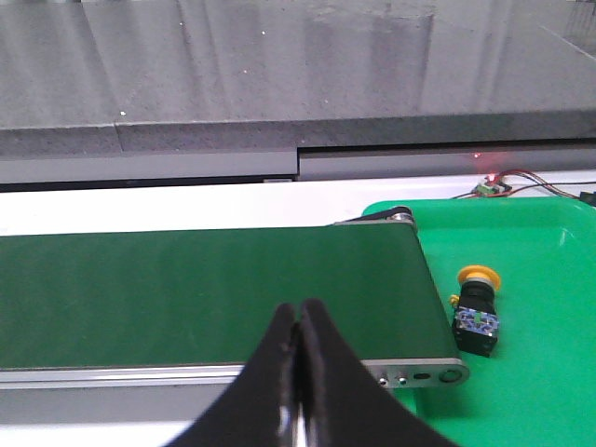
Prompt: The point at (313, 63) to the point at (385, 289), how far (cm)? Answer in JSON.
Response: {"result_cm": 43.9}

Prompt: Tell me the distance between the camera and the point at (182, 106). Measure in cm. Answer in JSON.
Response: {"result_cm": 58.8}

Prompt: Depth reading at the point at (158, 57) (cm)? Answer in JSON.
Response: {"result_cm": 73.1}

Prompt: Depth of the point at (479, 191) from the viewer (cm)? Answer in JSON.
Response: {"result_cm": 57.4}

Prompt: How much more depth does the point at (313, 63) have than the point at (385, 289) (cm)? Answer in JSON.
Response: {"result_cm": 32.8}

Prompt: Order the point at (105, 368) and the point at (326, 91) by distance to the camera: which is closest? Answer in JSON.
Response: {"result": "point at (105, 368)"}

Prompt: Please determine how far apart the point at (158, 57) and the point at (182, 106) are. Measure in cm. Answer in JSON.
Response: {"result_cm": 19.4}

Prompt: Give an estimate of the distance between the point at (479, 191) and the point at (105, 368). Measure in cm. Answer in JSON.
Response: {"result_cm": 46.0}

